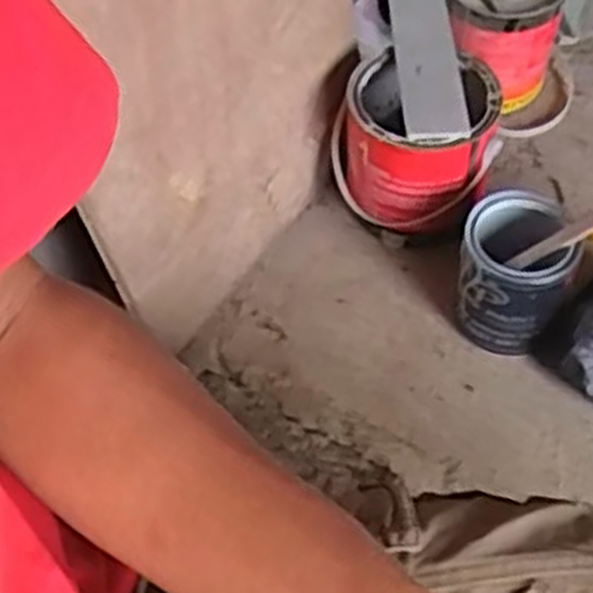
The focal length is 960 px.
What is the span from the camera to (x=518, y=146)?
109.0 centimetres

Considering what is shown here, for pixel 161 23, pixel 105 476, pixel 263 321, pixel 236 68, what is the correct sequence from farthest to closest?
pixel 263 321
pixel 236 68
pixel 161 23
pixel 105 476

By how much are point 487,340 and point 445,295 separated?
78 millimetres

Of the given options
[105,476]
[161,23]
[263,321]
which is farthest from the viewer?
[263,321]

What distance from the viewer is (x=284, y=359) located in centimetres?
96.0

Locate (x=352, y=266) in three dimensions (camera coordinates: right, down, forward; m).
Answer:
(0.059, -0.032, 1.020)

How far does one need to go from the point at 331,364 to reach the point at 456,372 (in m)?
0.123

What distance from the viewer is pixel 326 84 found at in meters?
0.986

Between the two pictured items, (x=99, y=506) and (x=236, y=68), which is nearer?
(x=99, y=506)

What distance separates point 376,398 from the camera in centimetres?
92.5

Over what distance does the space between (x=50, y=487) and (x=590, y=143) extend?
2.857ft

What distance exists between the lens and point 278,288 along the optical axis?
1001 millimetres

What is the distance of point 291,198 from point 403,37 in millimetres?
203

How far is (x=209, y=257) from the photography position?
3.071 feet

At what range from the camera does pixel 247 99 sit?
0.897 meters

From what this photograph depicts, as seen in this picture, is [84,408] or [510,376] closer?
[84,408]

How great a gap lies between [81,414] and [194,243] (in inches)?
20.89

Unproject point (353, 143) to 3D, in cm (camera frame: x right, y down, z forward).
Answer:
(5.7, -15.2, 94.7)

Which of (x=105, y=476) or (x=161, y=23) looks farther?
(x=161, y=23)

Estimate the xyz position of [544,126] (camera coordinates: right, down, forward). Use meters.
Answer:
(0.289, -0.199, 1.104)

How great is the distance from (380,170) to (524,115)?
0.268 metres

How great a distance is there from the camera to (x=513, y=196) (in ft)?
2.989

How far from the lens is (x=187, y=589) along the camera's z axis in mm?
373
